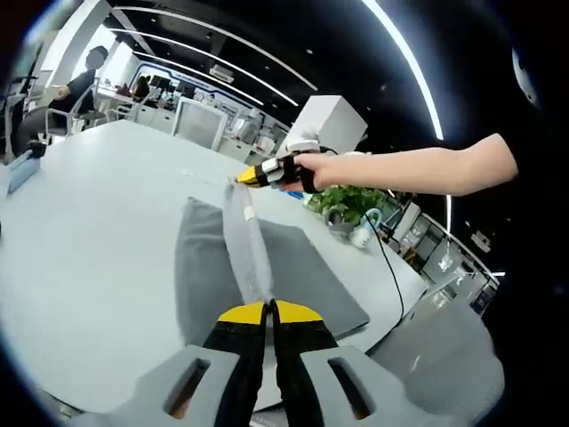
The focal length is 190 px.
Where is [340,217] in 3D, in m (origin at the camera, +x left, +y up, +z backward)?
(-0.308, -0.005, -0.888)

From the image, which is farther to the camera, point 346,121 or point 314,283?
point 346,121

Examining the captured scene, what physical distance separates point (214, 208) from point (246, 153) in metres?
2.576

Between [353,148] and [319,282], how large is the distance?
13.355 feet

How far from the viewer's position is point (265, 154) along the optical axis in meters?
3.099

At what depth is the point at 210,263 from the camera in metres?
0.265

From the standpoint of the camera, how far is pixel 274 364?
0.165m

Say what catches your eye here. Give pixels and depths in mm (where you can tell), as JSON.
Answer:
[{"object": "potted plant", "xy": [347, 206], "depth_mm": 873}, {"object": "white table", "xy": [89, 258]}, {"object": "grey towel", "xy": [302, 271], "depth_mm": 383}]

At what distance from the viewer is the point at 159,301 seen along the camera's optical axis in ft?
0.531

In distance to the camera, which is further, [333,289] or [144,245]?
[333,289]

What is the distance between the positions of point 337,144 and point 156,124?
330.2cm

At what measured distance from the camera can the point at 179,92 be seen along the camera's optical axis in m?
4.314

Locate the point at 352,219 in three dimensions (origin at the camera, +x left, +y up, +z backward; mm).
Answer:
(-352, -13, -831)

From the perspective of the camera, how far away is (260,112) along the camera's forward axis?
19.777 ft

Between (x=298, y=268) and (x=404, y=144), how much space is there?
435.4cm

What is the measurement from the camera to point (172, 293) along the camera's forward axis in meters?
0.182

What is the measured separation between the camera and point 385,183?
0.266 meters

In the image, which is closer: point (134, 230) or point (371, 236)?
point (134, 230)
